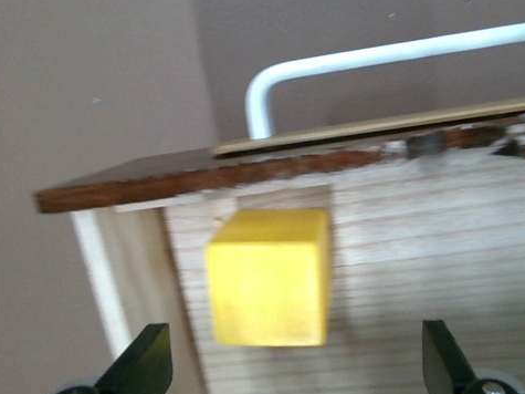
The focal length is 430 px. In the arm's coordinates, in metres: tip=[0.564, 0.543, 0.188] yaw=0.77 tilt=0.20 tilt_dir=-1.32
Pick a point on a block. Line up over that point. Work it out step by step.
Block: at (270, 277)
Going straight down, the gripper lands at: (303, 304)
Offset right in the picture ≈ -0.014 m
Offset up in the picture ≈ 0.012 m
Picture right, in the arm's axes = (cos(yaw), sin(yaw)) = (cos(0.77), sin(0.77)) = (0.718, 0.696)
Picture up, in the arm's axes = (-sin(yaw), cos(yaw)) = (-0.696, 0.718)
Move = offset right × picture right + offset up × picture up = -0.014 × (0.718, 0.696) + 0.012 × (-0.696, 0.718) = (-0.018, -0.001) m
New position = tip + move = (0.564, 0.543) + (-0.018, -0.001) = (0.546, 0.542) m
Distance to move = √((-0.018)² + (-0.001)²) = 0.018 m
Already lined up (within 0.02 m)? 0.018 < 0.02, so yes
